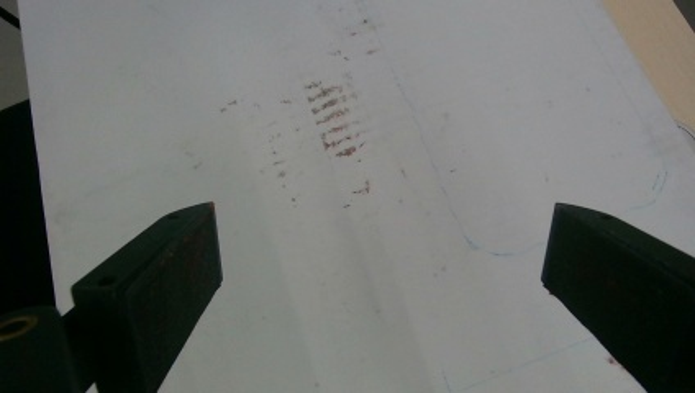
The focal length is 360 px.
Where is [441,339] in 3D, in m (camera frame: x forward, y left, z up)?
(0.254, -0.068, -0.103)

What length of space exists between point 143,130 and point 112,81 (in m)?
0.057

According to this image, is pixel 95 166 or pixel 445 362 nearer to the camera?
pixel 445 362

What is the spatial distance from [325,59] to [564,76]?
0.207 meters

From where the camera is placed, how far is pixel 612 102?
300 millimetres

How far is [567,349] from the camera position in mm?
252

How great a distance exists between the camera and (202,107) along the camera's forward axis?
0.298 m

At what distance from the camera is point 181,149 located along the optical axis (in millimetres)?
289

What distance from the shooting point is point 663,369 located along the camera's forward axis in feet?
0.209

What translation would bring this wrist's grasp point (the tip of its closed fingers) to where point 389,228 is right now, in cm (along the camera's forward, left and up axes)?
(16.1, -2.3, -1.8)

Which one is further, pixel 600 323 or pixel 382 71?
pixel 382 71

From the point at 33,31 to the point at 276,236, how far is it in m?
0.290

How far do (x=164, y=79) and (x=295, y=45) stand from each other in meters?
0.117

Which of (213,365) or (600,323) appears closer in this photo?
(600,323)

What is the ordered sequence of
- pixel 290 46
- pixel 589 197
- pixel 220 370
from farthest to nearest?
pixel 290 46 > pixel 589 197 > pixel 220 370

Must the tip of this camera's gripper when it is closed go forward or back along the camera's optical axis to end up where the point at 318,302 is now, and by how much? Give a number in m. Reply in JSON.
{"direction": "forward", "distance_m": 0.148}

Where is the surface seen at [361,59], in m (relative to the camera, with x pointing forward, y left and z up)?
(0.309, -0.012, 0.118)

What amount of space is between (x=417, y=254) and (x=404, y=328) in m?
0.054

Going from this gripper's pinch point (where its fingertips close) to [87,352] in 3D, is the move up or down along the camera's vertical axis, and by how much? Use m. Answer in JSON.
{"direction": "down", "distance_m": 0.019}

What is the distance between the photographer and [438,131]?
29.3cm

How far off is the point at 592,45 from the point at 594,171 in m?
0.119

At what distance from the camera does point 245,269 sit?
0.266 meters

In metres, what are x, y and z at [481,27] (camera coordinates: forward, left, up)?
(0.317, -0.120, 0.151)

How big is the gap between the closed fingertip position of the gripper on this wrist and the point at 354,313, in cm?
16.6

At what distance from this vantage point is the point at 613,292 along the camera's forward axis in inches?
2.88

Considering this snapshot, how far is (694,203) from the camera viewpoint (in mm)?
279

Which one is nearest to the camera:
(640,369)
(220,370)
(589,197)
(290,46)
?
(640,369)
